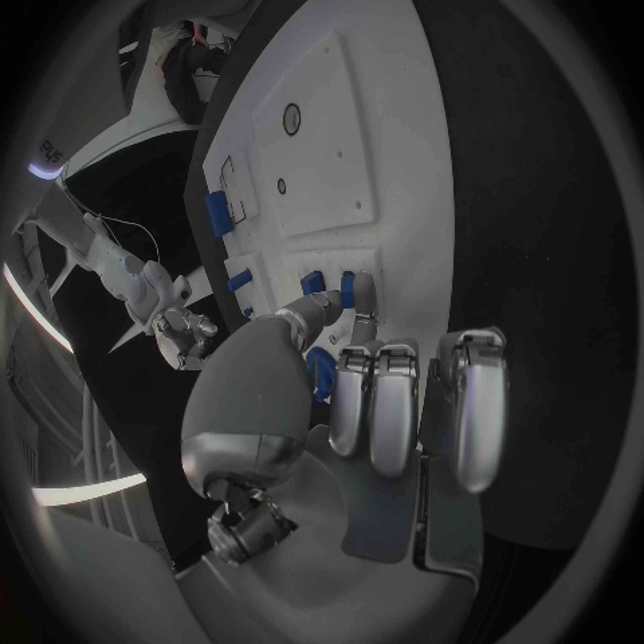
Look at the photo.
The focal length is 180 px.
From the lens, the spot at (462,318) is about 10.5 cm away.
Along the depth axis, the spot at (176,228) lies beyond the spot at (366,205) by 98.9 cm.
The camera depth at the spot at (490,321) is 9.1 cm.
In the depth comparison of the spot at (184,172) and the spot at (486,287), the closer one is the spot at (486,287).
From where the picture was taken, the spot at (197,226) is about 45.7 cm away.
